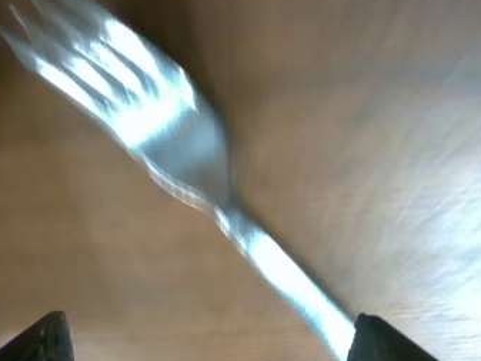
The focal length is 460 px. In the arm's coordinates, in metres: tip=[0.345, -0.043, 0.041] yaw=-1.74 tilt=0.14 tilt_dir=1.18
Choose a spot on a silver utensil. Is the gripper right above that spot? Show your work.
Silver utensil: pixel (130, 87)
Where the gripper would land: (233, 215)
Gap right in the image ≈ -0.029 m
Gap up in the image ≈ 0.039 m
Image right, in the arm's axes = (cos(yaw), sin(yaw)) = (cos(-1.74), sin(-1.74)) = (-0.168, -0.986)
Image up, in the arm's axes = (-sin(yaw), cos(yaw)) = (0.986, -0.168)
Move = gap right × image right + gap up × image up = -0.029 × (-0.168, -0.986) + 0.039 × (0.986, -0.168) = (0.043, 0.022) m
Goal = tip + move = (0.345, -0.043) + (0.043, 0.022) = (0.388, -0.021) m
Length of the move = √(0.043² + 0.022²) = 0.048 m
Lined up (within 0.02 m)? 0.048 ≥ 0.02, so no
